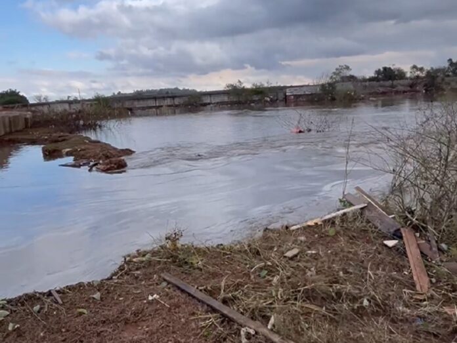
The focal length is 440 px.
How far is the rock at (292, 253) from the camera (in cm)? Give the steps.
Edge pixels: (284, 257), (299, 249)
True span ~ 18.8 cm
Apparent span = sqrt((299 - 284)**2 + (257 - 249)**2) = 17 px
Depth = focal length * true span / apparent span = 440 * 18.8 / 17 = 486.6 cm
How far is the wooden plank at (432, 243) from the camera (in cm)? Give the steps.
Edge pixels: (430, 228), (436, 260)
True span ~ 35.2 cm
Apparent span = sqrt((436 - 430)**2 + (260 - 228)**2) = 33 px
Depth = focal length * true span / apparent span = 440 * 35.2 / 33 = 469.3 cm
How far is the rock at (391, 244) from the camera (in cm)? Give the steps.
Edge pixels: (382, 242), (398, 241)
True span ~ 18.0 cm
Apparent span = sqrt((398 - 382)**2 + (242 - 241)**2) = 16 px
Depth = focal length * true span / apparent span = 440 * 18.0 / 16 = 495.0 cm
